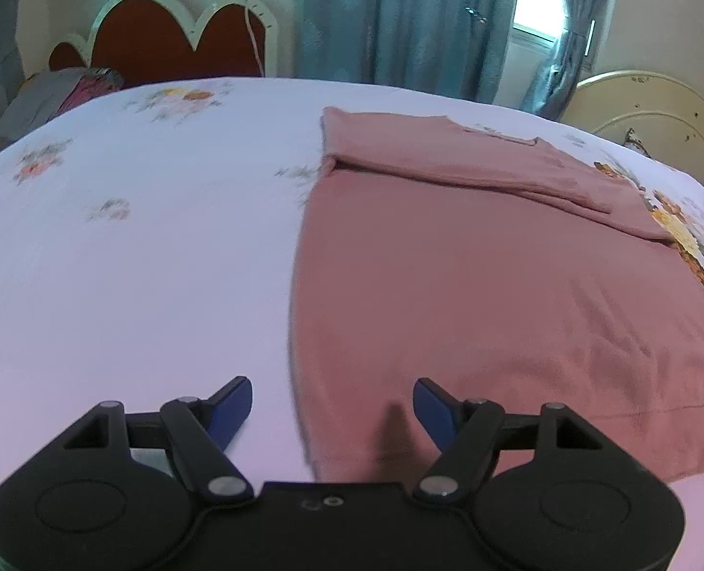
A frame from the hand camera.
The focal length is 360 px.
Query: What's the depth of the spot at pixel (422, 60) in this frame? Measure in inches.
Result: 48.8 in
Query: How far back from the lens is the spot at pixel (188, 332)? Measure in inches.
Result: 7.6 in
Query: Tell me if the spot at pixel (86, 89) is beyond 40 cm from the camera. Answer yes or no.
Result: yes
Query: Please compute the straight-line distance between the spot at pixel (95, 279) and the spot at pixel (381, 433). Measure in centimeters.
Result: 22.1 cm
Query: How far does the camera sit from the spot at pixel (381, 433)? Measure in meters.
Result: 0.159 m
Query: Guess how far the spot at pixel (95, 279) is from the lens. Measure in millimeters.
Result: 213 mm
